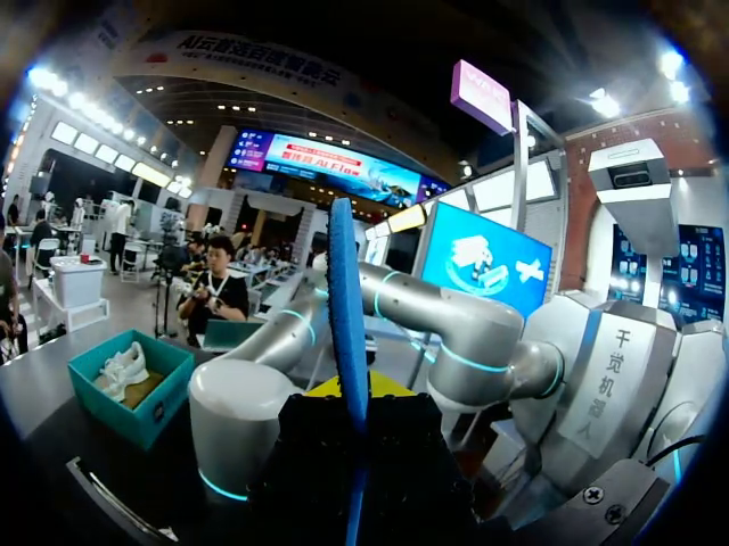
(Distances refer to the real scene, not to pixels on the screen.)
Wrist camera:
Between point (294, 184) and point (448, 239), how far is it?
The distance separating point (448, 239) and point (294, 184) is roughly 636 cm.
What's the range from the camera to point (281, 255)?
The distance from the camera to point (281, 255) comes out to 668 cm.
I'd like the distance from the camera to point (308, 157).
The estimated depth of point (308, 157) from the camera is 616 cm.
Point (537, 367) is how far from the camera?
From where the picture was taken, point (537, 367) is about 34 cm away.
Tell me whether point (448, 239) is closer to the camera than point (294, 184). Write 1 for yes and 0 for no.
1
